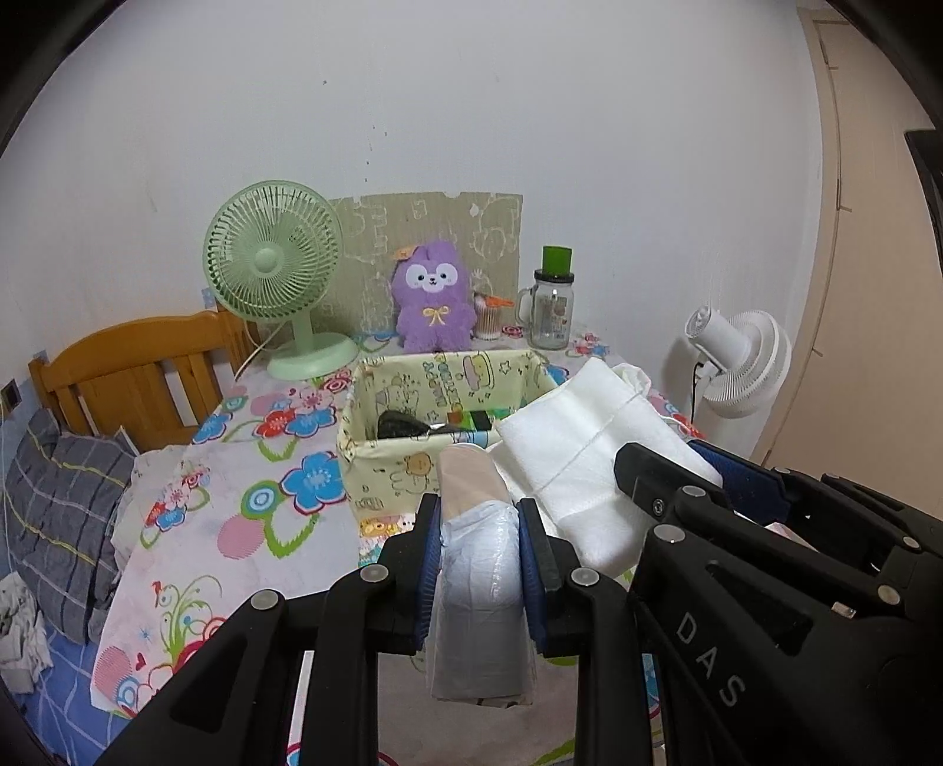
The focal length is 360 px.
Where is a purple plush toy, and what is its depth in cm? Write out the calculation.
Pixel: (430, 283)
Edges: (396, 302), (469, 293)
Span in the image = √((469 − 396)² + (302 − 293)²) = 74 px
True span ≈ 12.9 cm
Distance = focal length × true span ÷ span in the image = 360 × 12.9 ÷ 74 = 62.8 cm
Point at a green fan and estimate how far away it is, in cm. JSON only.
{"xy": [273, 240], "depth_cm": 38.9}
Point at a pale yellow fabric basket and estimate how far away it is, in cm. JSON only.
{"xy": [388, 474], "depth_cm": 26.8}
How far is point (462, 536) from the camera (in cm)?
10.4
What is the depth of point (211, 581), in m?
0.23
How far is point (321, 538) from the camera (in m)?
0.29
